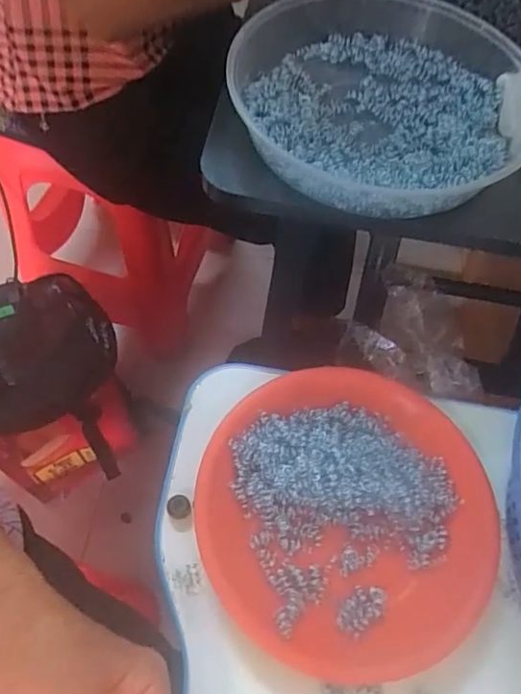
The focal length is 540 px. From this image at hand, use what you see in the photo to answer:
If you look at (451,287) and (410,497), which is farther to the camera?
(451,287)

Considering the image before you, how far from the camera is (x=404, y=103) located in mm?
436

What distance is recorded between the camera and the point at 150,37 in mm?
641

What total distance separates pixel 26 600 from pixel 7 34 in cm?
58.4

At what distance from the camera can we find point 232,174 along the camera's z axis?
1.290ft

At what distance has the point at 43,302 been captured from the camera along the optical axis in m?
0.81

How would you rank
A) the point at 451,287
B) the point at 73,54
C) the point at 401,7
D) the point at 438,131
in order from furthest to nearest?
the point at 73,54
the point at 451,287
the point at 401,7
the point at 438,131

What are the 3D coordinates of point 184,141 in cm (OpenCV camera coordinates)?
(-9.2, -24.8, 64.5)

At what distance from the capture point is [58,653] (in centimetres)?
26.4

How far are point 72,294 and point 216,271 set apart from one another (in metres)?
0.49

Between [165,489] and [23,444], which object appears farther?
[23,444]

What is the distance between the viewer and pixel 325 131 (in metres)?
0.41

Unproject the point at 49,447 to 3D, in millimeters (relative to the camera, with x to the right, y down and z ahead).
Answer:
(-318, 151, 805)

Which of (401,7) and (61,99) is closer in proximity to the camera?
(401,7)

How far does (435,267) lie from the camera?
0.52m

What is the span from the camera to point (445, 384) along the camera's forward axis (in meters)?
0.44

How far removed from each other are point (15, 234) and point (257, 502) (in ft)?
2.53

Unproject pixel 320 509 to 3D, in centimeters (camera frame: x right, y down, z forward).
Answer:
(4.0, 11.0, 36.4)

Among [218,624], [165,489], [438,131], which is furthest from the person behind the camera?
[438,131]

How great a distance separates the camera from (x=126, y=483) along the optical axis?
973 millimetres

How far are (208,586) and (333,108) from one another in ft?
1.20

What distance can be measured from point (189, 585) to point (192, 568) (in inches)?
0.41
